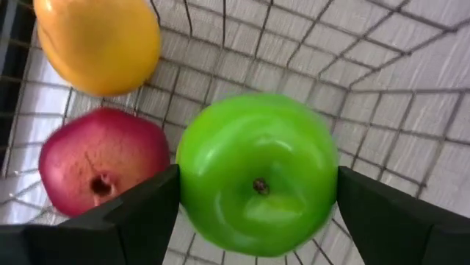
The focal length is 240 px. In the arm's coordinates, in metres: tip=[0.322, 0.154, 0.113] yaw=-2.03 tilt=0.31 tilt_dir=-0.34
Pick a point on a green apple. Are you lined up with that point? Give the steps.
Green apple: at (257, 173)
Spot straight below the gripper: (259, 176)
Gap right in the image ≈ -0.001 m
Gap up in the image ≈ 0.004 m
Image right, in the arm's axes = (cos(yaw), sin(yaw)) = (cos(-2.03), sin(-2.03)) = (-0.443, -0.896)
Image up, in the arm's axes = (-sin(yaw), cos(yaw)) = (0.896, -0.443)
Move = gap right * image right + gap up * image up = -0.001 * (-0.443, -0.896) + 0.004 * (0.896, -0.443) = (0.004, -0.001) m
New position = tip + move = (0.322, 0.154) + (0.004, -0.001) = (0.326, 0.153) m
Length of the move = sqrt(0.004^2 + (-0.001)^2) = 0.004 m
Lined up (within 0.02 m)? 0.004 < 0.02, so yes
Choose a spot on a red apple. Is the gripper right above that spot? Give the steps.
Red apple: at (99, 158)
Spot straight below the gripper: (259, 176)
Gap right in the image ≈ -0.088 m
Gap up in the image ≈ 0.006 m
Image right, in the arm's axes = (cos(yaw), sin(yaw)) = (cos(-2.03), sin(-2.03)) = (-0.443, -0.896)
Image up, in the arm's axes = (-sin(yaw), cos(yaw)) = (0.896, -0.443)
Move = gap right * image right + gap up * image up = -0.088 * (-0.443, -0.896) + 0.006 * (0.896, -0.443) = (0.044, 0.076) m
New position = tip + move = (0.322, 0.154) + (0.044, 0.076) = (0.366, 0.230) m
Length of the move = sqrt(0.044^2 + 0.076^2) = 0.088 m
Lined up (within 0.02 m)? 0.088 >= 0.02, so no
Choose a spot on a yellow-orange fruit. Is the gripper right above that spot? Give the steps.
Yellow-orange fruit: at (99, 45)
Spot straight below the gripper: (259, 176)
Gap right in the image ≈ -0.088 m
Gap up in the image ≈ 0.069 m
Image right, in the arm's axes = (cos(yaw), sin(yaw)) = (cos(-2.03), sin(-2.03)) = (-0.443, -0.896)
Image up, in the arm's axes = (-sin(yaw), cos(yaw)) = (0.896, -0.443)
Move = gap right * image right + gap up * image up = -0.088 * (-0.443, -0.896) + 0.069 * (0.896, -0.443) = (0.101, 0.048) m
New position = tip + move = (0.322, 0.154) + (0.101, 0.048) = (0.423, 0.202) m
Length of the move = sqrt(0.101^2 + 0.048^2) = 0.112 m
Lined up (within 0.02 m)? 0.112 >= 0.02, so no
